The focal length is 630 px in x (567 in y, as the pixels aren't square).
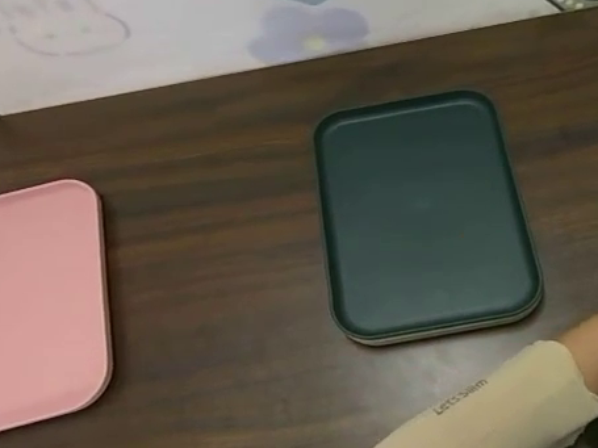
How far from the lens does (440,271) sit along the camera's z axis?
0.49 m

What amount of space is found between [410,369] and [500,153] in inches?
8.56

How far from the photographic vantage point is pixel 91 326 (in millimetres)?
579

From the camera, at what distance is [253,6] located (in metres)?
0.60

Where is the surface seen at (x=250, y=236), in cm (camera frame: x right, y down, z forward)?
(-4.2, 1.3, 60.5)

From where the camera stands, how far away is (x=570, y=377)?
34.6 cm

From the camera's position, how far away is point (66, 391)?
1.823ft

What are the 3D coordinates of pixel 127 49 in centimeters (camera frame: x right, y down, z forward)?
(-15.6, -18.3, 65.8)

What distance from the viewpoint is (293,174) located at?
61.6 cm

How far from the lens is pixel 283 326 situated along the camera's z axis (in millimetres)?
553

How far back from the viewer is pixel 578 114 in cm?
55.4

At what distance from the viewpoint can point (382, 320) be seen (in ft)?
1.62

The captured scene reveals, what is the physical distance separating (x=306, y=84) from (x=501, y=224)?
0.28m

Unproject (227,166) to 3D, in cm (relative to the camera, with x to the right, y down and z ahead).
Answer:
(-6.6, -6.1, 64.5)
